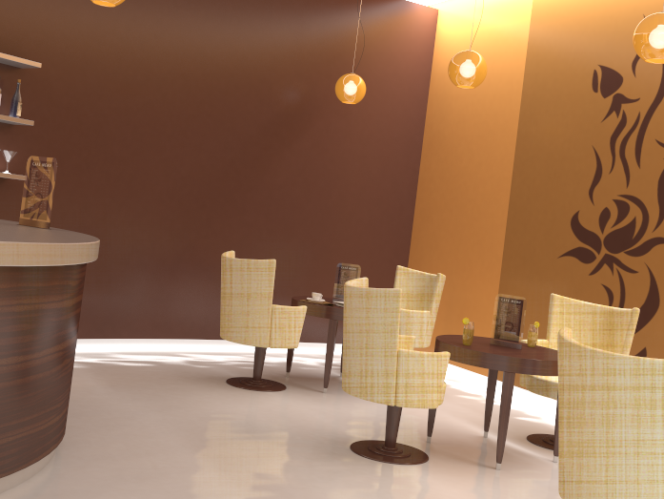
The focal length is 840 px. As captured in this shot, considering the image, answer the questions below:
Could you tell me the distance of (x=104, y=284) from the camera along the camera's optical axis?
7.31 meters

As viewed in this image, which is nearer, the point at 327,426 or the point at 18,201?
the point at 327,426

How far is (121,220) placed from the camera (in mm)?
7351

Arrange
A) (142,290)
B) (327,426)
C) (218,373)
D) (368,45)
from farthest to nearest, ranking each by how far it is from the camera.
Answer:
(368,45), (142,290), (218,373), (327,426)

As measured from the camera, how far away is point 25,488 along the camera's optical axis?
12.5 ft

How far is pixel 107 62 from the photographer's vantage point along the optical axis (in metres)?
7.08

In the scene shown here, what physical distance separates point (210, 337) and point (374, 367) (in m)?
3.49

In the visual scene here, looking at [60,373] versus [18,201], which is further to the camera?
[18,201]

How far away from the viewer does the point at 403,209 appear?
9.14m

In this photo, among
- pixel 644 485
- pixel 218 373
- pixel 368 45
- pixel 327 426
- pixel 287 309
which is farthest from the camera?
pixel 368 45

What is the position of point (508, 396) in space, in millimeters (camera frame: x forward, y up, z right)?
(5087, -869, 1046)

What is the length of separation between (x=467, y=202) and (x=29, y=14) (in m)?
4.40

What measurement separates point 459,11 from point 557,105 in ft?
6.42

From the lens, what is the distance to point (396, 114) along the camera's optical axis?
29.5ft

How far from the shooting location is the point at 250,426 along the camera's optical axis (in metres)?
5.38

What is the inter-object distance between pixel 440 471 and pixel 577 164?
333 cm

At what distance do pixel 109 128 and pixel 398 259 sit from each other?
137 inches

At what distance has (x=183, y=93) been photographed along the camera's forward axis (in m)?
7.62

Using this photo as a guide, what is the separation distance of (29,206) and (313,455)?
221 centimetres

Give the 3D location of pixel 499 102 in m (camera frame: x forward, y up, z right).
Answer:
(8.12, 1.42, 1.62)

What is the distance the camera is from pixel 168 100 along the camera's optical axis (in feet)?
24.7

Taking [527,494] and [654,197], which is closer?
[527,494]

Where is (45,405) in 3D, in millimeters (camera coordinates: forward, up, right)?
(3899, -711, -1316)
